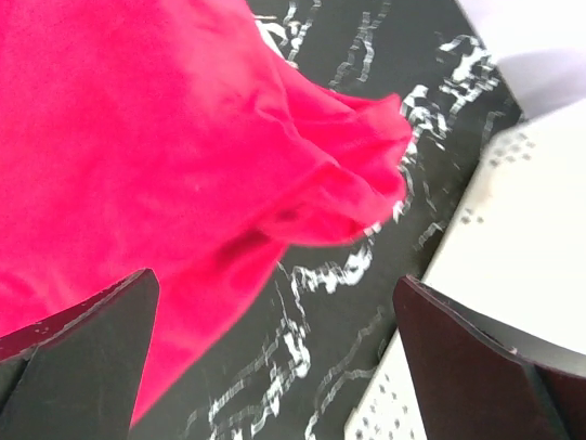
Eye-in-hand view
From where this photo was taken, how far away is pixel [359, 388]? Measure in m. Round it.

0.30 m

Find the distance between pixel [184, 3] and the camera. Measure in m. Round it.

0.19 m

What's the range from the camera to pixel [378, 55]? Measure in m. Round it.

0.28 m

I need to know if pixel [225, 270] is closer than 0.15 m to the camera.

no

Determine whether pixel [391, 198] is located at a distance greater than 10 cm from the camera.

yes

